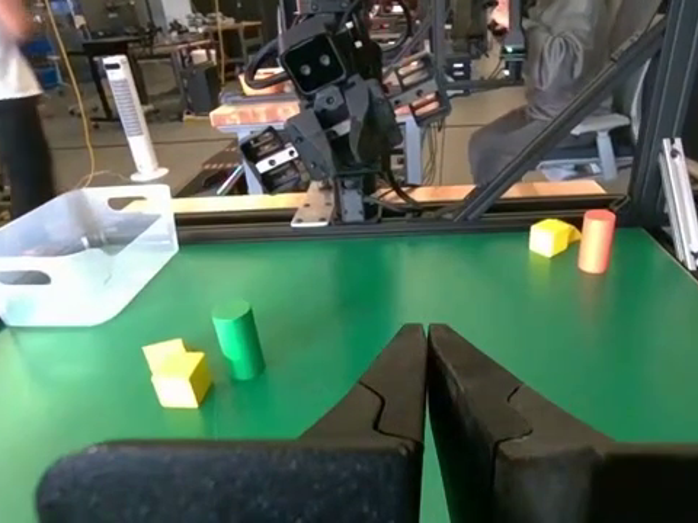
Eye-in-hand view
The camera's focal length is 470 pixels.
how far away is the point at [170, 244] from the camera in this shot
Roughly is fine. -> 600 millimetres
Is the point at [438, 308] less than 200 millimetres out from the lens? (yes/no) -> no
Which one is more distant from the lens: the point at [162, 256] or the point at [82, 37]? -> the point at [82, 37]
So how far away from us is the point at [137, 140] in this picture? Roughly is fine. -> 3570 millimetres
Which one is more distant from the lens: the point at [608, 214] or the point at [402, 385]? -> the point at [608, 214]
